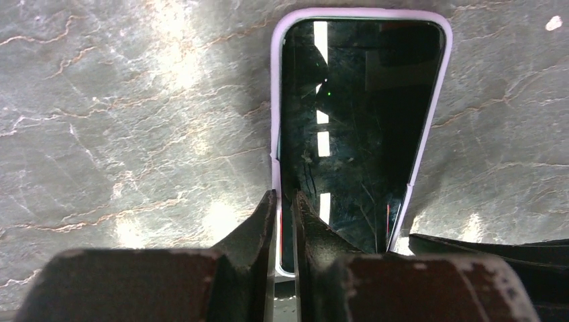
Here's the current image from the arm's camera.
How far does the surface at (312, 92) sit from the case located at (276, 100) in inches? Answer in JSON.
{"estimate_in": 0.7}
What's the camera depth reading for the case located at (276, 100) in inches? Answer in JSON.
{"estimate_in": 5.3}
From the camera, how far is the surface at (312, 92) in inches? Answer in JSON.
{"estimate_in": 5.3}
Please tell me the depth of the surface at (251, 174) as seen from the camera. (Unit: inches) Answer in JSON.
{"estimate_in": 6.1}
